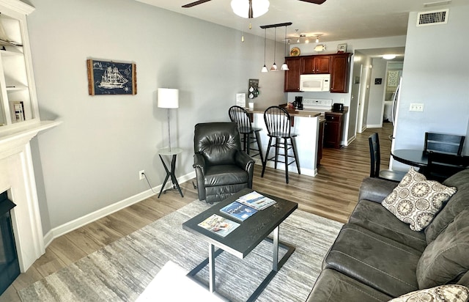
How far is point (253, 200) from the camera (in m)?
2.424
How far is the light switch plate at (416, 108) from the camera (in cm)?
389.1
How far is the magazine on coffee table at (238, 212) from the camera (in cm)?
224.2
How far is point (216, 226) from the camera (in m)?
2.015
